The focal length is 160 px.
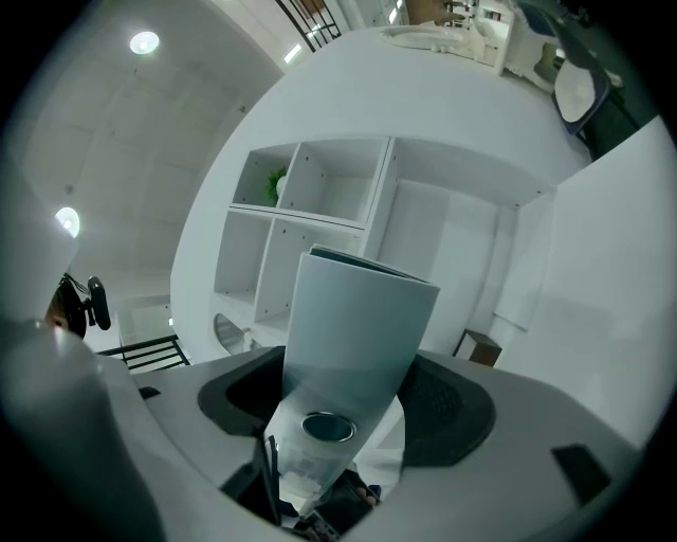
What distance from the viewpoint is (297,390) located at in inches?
2.70

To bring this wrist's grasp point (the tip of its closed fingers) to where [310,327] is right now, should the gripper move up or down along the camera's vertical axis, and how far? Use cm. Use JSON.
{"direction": "up", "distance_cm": 2.9}

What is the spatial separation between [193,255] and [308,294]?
72.04 inches

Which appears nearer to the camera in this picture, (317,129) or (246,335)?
(246,335)

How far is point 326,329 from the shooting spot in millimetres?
64

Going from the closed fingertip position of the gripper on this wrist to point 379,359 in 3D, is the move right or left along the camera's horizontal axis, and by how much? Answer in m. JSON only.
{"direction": "right", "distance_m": 0.024}

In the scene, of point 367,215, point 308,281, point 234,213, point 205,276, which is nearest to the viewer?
point 308,281

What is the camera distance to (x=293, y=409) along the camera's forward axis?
0.070 m

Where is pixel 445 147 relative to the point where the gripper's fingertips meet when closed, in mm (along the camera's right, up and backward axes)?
(294, 389, -217)

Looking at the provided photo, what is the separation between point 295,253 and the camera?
65.6 cm

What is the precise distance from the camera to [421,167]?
1.498ft

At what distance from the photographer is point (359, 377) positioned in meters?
0.065

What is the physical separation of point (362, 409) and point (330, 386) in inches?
0.88

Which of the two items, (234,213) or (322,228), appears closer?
(322,228)

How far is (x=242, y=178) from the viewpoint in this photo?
0.593 meters

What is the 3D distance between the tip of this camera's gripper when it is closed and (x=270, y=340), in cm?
48.6

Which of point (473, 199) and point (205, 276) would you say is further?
point (205, 276)

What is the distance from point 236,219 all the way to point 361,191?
0.580 m

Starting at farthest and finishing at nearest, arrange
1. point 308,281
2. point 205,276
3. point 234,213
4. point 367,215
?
1. point 205,276
2. point 234,213
3. point 367,215
4. point 308,281

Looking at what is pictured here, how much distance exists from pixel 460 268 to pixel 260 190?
93.2 centimetres

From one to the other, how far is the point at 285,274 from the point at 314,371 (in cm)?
60.5

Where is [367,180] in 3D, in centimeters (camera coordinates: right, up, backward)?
(11.6, 38.3, -61.8)

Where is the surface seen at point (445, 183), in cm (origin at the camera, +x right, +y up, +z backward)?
(39.0, 32.3, -48.6)

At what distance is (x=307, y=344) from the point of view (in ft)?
0.215

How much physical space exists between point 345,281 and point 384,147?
0.472 meters

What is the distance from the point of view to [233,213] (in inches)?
24.67

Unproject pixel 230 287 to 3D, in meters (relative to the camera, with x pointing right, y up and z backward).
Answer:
(-0.563, -0.083, -0.724)
